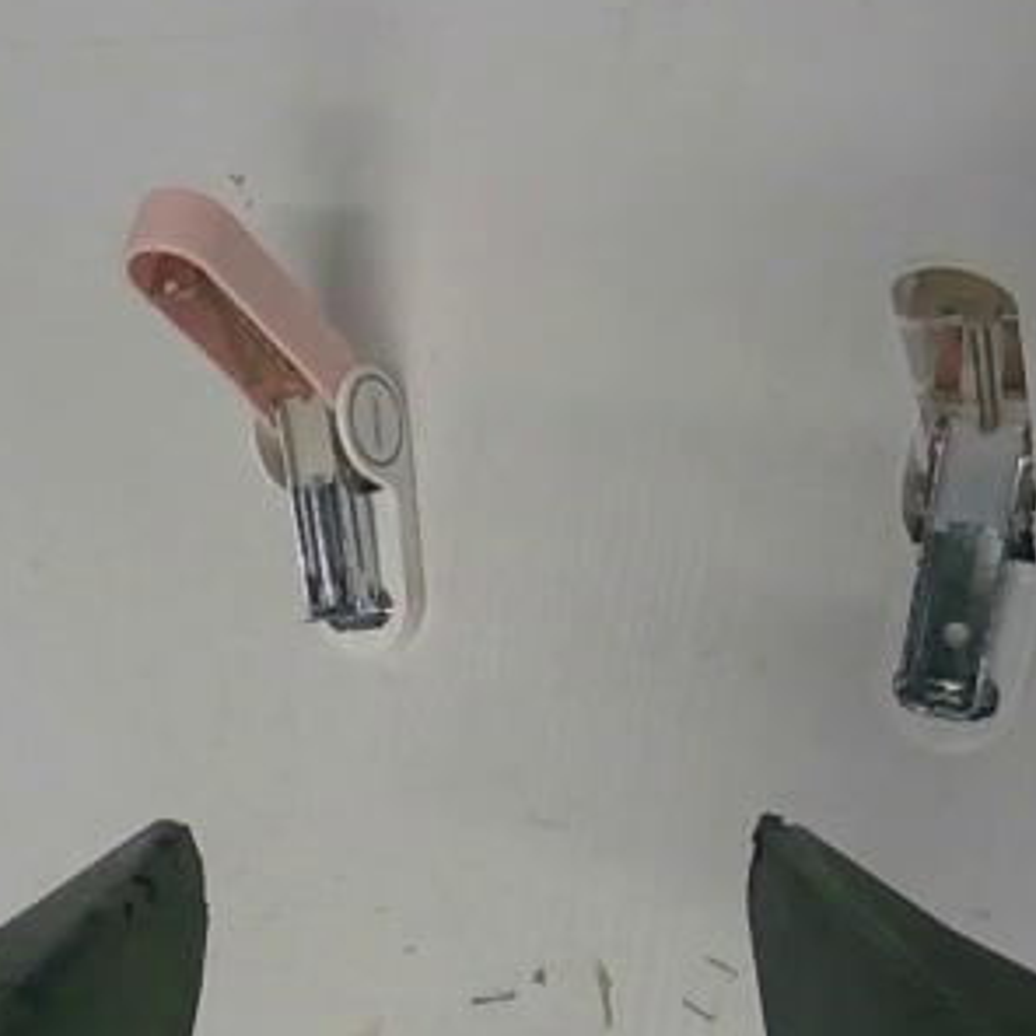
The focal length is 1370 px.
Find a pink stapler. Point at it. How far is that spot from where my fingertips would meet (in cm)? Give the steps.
Where the fingertips would meet: pixel (478, 850), depth: about 14.9 cm
Pink stapler: pixel (334, 442), depth: about 30.6 cm
Ahead = object depth - fingertip depth = 30.6 - 14.9 = 15.7 cm
Right of the fingertips: about -3.4 cm
Down from the fingertips: about -7.3 cm
Straight-line distance = sqrt(ahead^2 + right^2 + down^2) = sqrt(15.7^2 + (-3.4)^2 + (-7.3)^2) = 17.6 cm
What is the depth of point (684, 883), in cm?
29.6
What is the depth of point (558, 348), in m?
0.30
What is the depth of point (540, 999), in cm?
31.6
